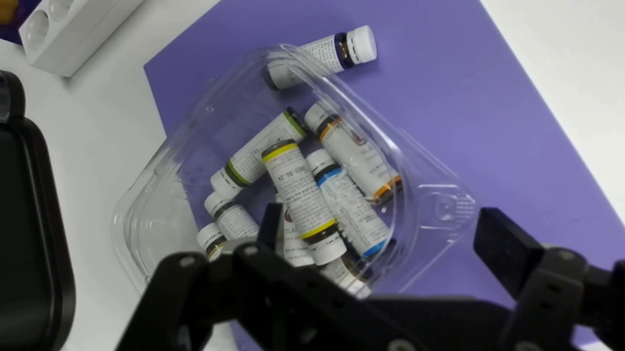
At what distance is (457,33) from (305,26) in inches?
4.40

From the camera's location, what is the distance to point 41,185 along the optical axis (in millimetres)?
397

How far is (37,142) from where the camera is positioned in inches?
16.19

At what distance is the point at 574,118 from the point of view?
0.660 ft

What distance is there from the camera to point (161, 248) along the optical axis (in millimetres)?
324

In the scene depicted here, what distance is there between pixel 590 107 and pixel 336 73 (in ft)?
0.505

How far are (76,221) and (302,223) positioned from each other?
292 millimetres

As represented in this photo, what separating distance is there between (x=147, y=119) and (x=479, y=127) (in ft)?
0.955

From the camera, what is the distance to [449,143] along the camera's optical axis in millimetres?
226

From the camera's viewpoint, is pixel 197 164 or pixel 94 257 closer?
pixel 197 164

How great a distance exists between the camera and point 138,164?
34.7 centimetres

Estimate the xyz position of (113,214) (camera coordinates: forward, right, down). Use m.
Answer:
(0.357, -0.199, 0.036)

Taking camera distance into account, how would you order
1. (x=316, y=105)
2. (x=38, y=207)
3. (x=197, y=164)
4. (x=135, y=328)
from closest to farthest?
(x=135, y=328), (x=316, y=105), (x=197, y=164), (x=38, y=207)

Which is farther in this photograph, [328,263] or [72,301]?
[72,301]

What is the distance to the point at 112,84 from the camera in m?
0.368

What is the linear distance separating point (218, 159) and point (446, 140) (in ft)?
0.590

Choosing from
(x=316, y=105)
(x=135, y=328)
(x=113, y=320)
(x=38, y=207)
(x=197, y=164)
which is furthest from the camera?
(x=38, y=207)

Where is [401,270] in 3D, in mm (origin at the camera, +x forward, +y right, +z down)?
(233, 57, 60)

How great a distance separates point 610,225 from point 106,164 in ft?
1.348

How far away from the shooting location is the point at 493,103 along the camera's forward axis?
0.712 ft

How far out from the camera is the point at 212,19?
315 millimetres

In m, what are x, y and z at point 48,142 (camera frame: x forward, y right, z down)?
(0.411, -0.304, -0.041)
